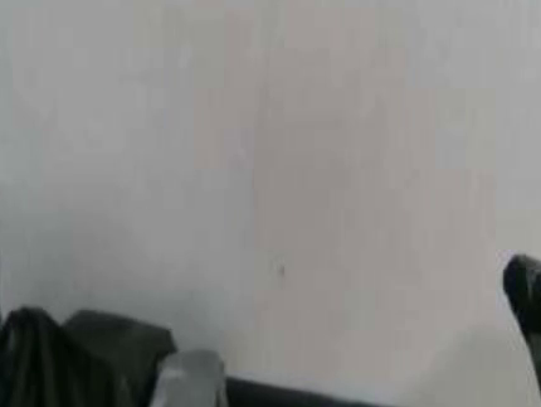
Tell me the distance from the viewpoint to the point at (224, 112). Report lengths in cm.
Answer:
44.9
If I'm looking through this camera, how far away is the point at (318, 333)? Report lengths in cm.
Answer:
56.1
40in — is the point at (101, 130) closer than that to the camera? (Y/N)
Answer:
Y
